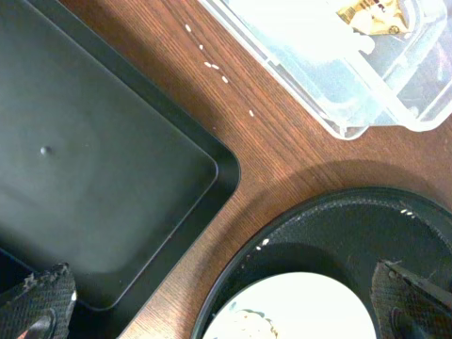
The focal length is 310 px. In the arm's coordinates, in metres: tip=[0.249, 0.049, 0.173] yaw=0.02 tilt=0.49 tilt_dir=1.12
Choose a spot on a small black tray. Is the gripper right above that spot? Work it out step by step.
Small black tray: at (79, 177)
Going straight down, the gripper lands at: (176, 203)
Gap right in the image ≈ -0.081 m
Gap up in the image ≈ 0.023 m
Image right, in the arm's axes = (cos(yaw), sin(yaw)) = (cos(0.02), sin(0.02)) = (1.000, 0.020)
Image up, in the arm's axes = (-sin(yaw), cos(yaw)) = (-0.020, 1.000)
Move = gap right × image right + gap up × image up = -0.081 × (1.000, 0.020) + 0.023 × (-0.020, 1.000) = (-0.081, 0.021) m
Target = tip + move = (0.249, 0.049) + (-0.081, 0.021) = (0.168, 0.070) m
Distance to move = √((-0.081)² + 0.021²) = 0.084 m
Lined up (within 0.02 m)? 0.084 ≥ 0.02, so no
